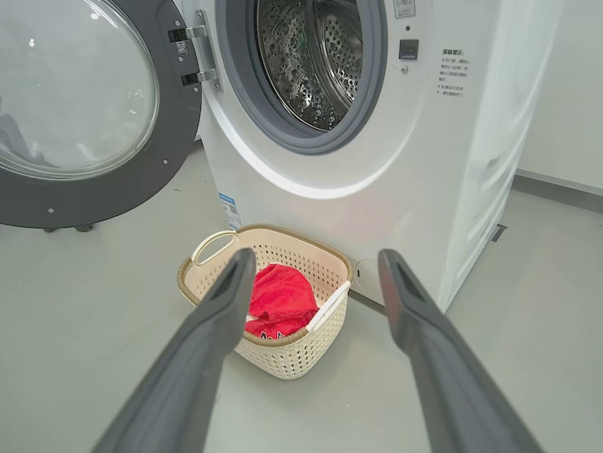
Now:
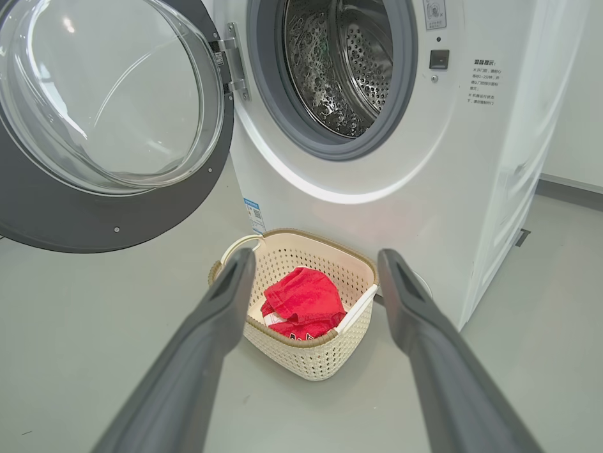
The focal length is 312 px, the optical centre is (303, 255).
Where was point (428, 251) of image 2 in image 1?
[401, 246]
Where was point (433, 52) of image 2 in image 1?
[402, 41]
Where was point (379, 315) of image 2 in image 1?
[356, 311]
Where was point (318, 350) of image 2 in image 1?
[289, 348]
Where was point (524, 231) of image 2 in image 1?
[500, 226]
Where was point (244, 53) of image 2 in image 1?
[214, 42]
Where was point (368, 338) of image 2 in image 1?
[343, 336]
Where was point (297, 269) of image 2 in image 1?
[270, 266]
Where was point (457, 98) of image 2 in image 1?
[427, 90]
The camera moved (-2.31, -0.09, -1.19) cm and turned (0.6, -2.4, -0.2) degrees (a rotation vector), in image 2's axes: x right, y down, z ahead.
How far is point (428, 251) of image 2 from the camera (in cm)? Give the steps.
In image 1: (401, 246)
Lens distortion: small
With the camera's turn undone = (401, 246) rotated by (-0.6, 2.4, 0.2) degrees = (416, 250)
Disparity in x = 416 - 428 = -12 px
Pixels from centre = 416 - 303 = 113 px
Depth = (focal length * move right - pixels from centre * move ahead) / disparity = (312 * (-2.31) - 113 * (-1.19)) / (-12) = (-720.72 - (-134.47)) / (-12) = -586.25 / (-12) = 48.9 cm
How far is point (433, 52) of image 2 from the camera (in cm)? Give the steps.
In image 1: (402, 41)
Lens distortion: small
With the camera's turn undone = (402, 41) rotated by (-0.6, 2.4, 0.2) degrees = (417, 43)
Disparity in x = 417 - 433 = -16 px
Pixels from centre = 417 - 303 = 114 px
Depth = (focal length * move right - pixels from centre * move ahead) / disparity = (312 * (-2.31) - 114 * (-1.19)) / (-16) = (-720.72 - (-135.66)) / (-16) = -585.06 / (-16) = 36.6 cm
